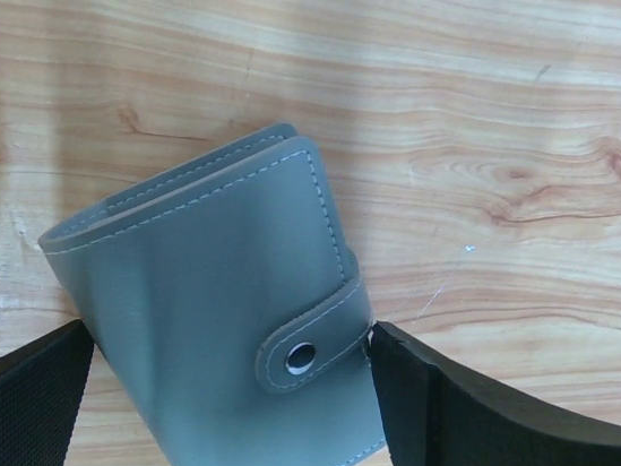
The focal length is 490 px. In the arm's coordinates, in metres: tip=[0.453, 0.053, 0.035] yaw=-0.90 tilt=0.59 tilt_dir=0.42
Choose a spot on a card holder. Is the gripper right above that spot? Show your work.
Card holder: at (216, 294)
Where the gripper would land: (230, 332)
Error right in the image ≈ -0.005 m
Error up in the image ≈ 0.019 m
Image right, in the arm's axes = (cos(yaw), sin(yaw)) = (cos(-0.90), sin(-0.90)) = (0.622, -0.783)
Image up, in the arm's axes = (-sin(yaw), cos(yaw)) = (0.783, 0.622)
Move = error right × image right + error up × image up = -0.005 × (0.622, -0.783) + 0.019 × (0.783, 0.622) = (0.012, 0.016) m
Target = tip + move = (0.453, 0.053) + (0.012, 0.016) = (0.465, 0.069) m
Distance to move = √(0.012² + 0.016²) = 0.02000 m
Lined up (within 0.02 m)? 0.02000 ≥ 0.02, so no
